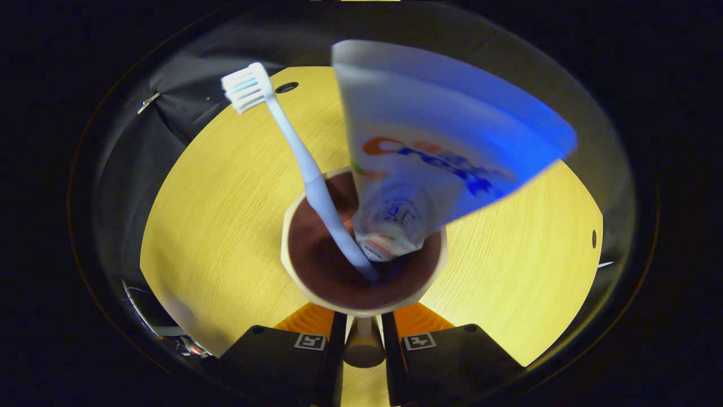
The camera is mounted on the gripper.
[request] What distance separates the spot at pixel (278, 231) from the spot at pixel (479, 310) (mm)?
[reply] ~247 mm
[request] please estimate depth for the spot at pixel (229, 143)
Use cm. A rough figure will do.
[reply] ~23 cm
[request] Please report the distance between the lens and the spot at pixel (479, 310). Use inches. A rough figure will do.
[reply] ~5 in
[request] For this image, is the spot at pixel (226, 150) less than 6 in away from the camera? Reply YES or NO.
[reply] NO
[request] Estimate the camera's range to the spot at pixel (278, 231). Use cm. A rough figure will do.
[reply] ~18 cm
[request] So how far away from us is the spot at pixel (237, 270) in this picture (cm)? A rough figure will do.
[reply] ~17 cm
